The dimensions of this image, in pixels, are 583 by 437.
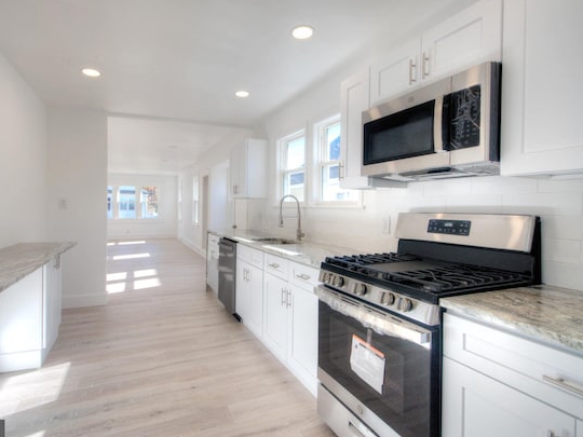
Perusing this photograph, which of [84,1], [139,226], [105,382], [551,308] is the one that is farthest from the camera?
[139,226]

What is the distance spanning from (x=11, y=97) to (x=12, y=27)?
85cm

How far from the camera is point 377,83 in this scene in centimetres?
207

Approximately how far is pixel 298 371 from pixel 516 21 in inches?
90.3

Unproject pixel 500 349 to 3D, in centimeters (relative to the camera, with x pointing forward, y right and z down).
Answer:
(107, 67, 42)

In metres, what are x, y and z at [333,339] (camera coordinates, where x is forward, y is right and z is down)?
(1.80, 0.23, 0.67)

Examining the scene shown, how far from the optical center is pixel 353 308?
1582 millimetres

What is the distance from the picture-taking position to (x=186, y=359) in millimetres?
2649

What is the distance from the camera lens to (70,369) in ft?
7.98

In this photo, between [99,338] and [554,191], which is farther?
[99,338]

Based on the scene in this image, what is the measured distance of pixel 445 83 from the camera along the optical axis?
5.28 ft

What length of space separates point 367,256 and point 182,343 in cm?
198

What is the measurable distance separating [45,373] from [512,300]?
3021 millimetres

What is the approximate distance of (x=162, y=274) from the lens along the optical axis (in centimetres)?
590

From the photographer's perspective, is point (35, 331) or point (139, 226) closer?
point (35, 331)

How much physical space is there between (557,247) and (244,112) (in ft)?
11.8

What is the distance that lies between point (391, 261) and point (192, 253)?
753cm

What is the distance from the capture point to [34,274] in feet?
7.58

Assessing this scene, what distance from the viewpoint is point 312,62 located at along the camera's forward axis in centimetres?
274

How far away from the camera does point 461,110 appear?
153 cm

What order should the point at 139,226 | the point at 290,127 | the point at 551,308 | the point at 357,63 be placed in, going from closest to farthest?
the point at 551,308 → the point at 357,63 → the point at 290,127 → the point at 139,226

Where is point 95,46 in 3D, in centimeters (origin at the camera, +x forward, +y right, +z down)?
(243, -152, -133)

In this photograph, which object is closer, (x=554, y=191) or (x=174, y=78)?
(x=554, y=191)
